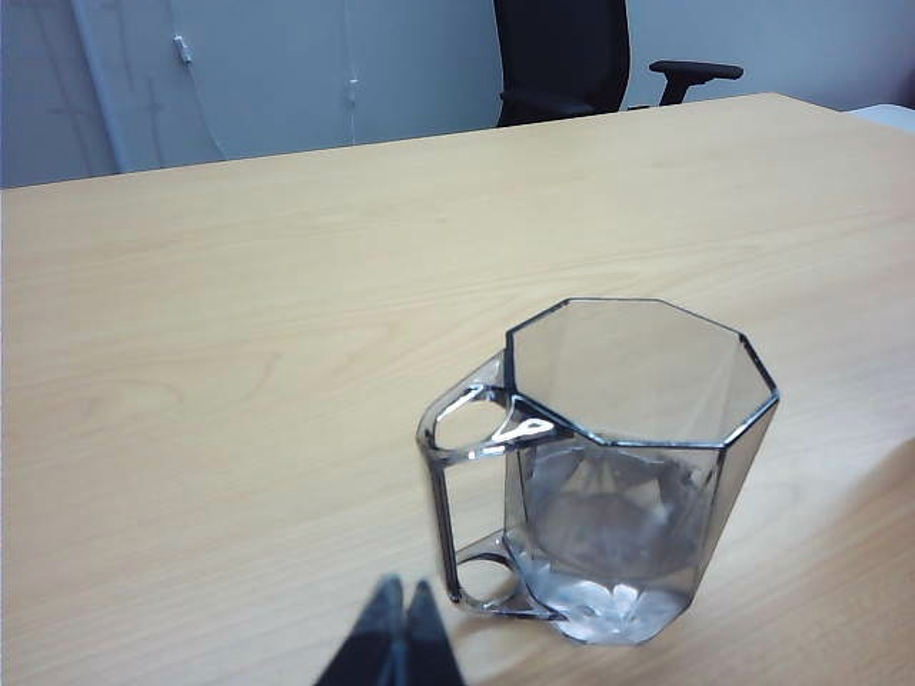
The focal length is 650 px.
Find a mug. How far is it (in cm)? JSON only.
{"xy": [639, 403], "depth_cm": 23.8}
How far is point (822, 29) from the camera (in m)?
2.241
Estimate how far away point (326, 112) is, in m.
1.804
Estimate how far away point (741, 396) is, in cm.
19.8
